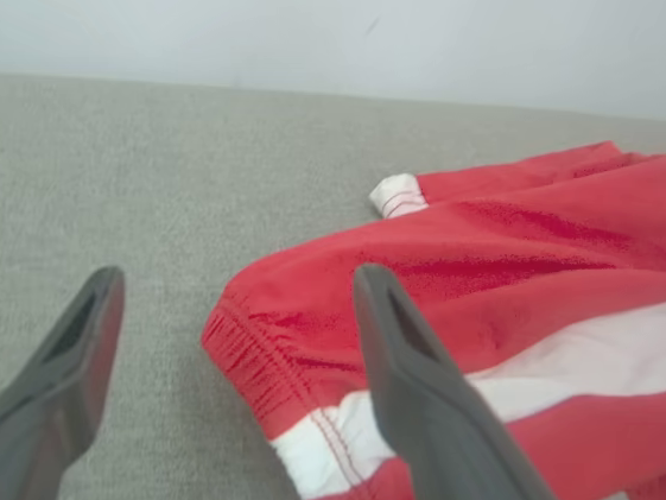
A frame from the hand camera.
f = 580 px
Query: How far is the elastic waistband seen at [253, 371] from where the picture was taken in cm? Just the number.
Result: 16.4
Query: how far away is the point at [583, 36] from the camera in this shot
In cm, please. Just the number.
Result: 64.4
Query: What's the distance from my viewpoint to the point at [463, 467] in cm? Just the number.
Result: 7.3
Query: What's the camera depth reading for the point at [37, 45] in cm? Just the number.
Result: 46.8
Query: I'm trying to figure out how much farther back the point at [482, 63] is than the point at [40, 467]. Any idea in cm? Just the number.
Result: 56.0
